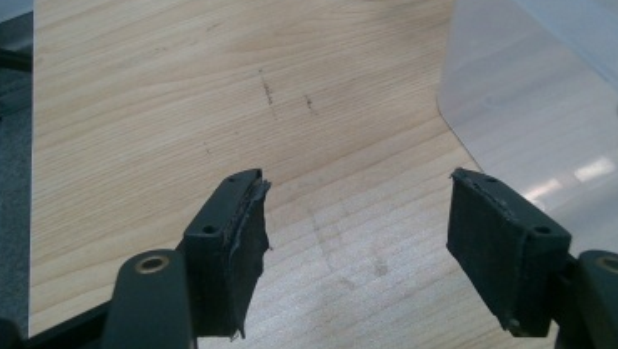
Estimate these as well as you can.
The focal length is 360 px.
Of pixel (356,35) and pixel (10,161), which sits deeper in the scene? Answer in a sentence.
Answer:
I'd go with pixel (10,161).
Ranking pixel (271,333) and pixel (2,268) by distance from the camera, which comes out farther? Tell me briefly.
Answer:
Pixel (2,268), by depth.
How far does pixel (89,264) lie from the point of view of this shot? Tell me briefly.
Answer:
About 186 millimetres.
